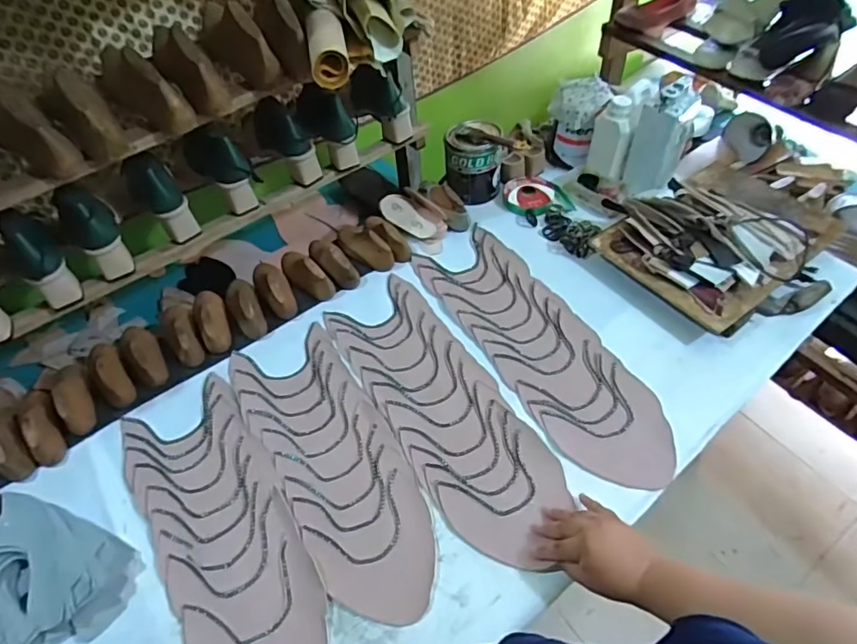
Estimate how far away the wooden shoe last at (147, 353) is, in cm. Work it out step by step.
Endpoints: (132, 326), (155, 388)
Real size ≈ 10.5 cm
Apparent size = √((155 - 132)² + (388 - 326)²) = 66 px
Focal length ≈ 530 px
Distance = focal length · real size / apparent size = 530 · 10.5 / 66 = 84.3 cm
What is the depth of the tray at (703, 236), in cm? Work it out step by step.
Endpoints: (619, 202), (761, 304)
Real size ≈ 30.5 cm
Apparent size = √((761 - 619)² + (304 - 202)²) = 175 px
Distance = focal length · real size / apparent size = 530 · 30.5 / 175 = 92.4 cm
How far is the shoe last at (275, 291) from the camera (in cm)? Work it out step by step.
Endpoints: (258, 264), (293, 317)
Real size ≈ 11.1 cm
Apparent size = √((293 - 258)² + (317 - 264)²) = 64 px
Distance = focal length · real size / apparent size = 530 · 11.1 / 64 = 91.9 cm
